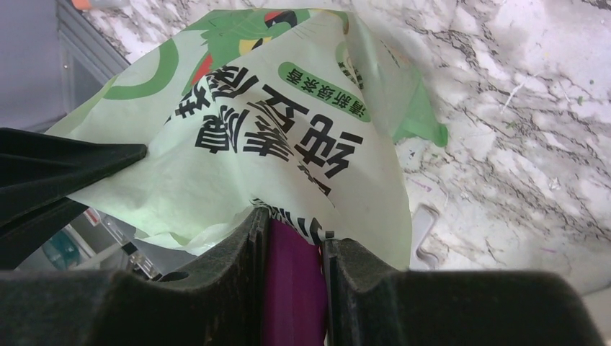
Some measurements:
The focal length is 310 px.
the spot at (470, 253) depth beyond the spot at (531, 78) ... 9 cm
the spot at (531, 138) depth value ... 25 cm
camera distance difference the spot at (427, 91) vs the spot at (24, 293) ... 24 cm
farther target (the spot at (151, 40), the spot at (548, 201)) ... the spot at (151, 40)
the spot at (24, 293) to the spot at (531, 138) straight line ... 30 cm
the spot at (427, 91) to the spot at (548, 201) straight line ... 14 cm
